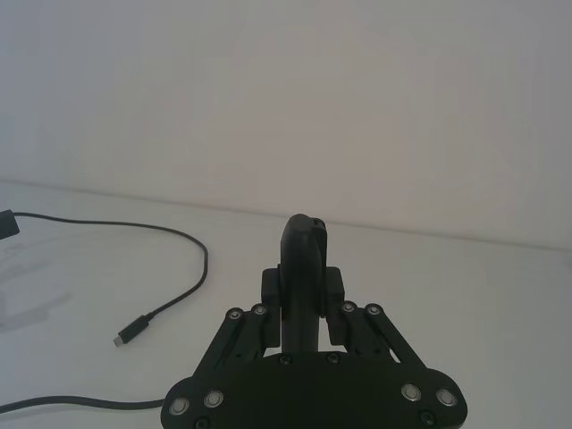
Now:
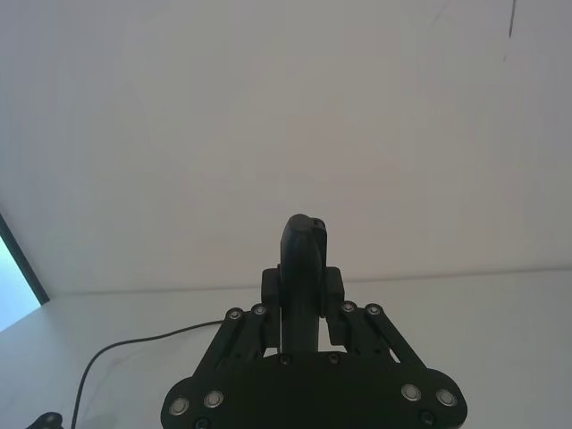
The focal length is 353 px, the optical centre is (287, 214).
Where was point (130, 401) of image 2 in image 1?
[32, 277]
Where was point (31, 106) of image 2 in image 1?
out of view
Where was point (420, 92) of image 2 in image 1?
[411, 32]
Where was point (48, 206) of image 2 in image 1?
out of view
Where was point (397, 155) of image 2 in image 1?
[371, 93]
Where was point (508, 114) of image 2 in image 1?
[484, 78]
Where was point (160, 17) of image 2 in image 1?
out of view
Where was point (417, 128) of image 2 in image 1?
[398, 70]
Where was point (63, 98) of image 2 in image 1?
out of view
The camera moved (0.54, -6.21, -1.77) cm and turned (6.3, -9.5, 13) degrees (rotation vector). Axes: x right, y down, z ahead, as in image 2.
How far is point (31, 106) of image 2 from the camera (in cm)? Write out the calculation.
In image 1: out of view, so can't triangulate
Depth ≈ 61.3 cm
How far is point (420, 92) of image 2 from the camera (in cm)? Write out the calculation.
In image 1: (411, 32)
Lens distortion: small
With the camera's turn undone = (411, 32) rotated by (-6.3, 9.5, -13) degrees = (430, 39)
Shift in y = 39 − 92 = -53 px
Pixels from centre = 39 − 214 = -175 px
Depth = (focal length × move down − pixels from centre × move ahead) ÷ shift = (353 × (-6.21) − (-175) × (-1.77)) ÷ (-53) = (-2192.13 − 309.75) ÷ (-53) = -2501.88 ÷ (-53) = 47.2 cm
